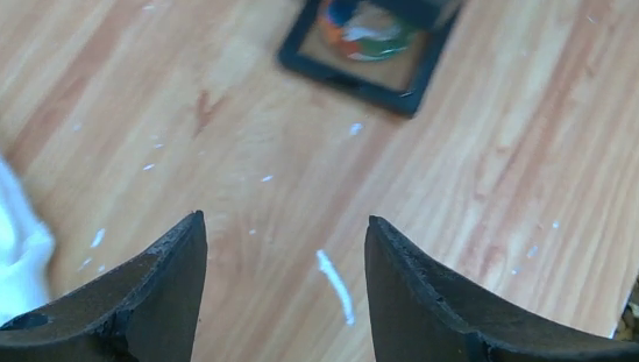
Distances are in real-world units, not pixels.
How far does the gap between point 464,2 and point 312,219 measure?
0.132 metres

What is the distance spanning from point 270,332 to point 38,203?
119 millimetres

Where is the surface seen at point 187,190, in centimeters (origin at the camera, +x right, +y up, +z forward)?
(-5.9, -0.4, 22.4)

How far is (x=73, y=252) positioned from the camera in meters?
0.215

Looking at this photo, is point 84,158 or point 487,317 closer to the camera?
point 487,317

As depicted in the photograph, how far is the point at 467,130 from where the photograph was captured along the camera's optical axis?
0.774ft

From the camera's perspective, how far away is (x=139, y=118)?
0.756 feet

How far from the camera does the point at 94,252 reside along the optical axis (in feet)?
0.707

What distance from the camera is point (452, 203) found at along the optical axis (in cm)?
22.8

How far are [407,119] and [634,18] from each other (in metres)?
0.127

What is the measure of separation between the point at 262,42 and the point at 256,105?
3.3cm

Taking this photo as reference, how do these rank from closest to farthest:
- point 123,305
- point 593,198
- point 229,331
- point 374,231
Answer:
point 123,305, point 374,231, point 229,331, point 593,198

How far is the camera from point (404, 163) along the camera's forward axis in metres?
0.231

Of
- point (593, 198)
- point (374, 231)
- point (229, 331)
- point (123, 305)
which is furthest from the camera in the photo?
point (593, 198)

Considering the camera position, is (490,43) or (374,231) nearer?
(374,231)

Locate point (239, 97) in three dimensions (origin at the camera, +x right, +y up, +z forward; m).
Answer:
(-0.038, 0.040, 0.235)

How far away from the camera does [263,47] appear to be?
24.1cm

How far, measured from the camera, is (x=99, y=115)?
23.0 cm

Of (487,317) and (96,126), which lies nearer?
(487,317)

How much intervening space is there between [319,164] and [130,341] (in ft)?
0.525

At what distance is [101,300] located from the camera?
83 mm

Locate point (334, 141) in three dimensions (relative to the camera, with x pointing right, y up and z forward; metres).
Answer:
(0.007, 0.018, 0.232)

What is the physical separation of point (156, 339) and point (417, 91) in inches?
6.90
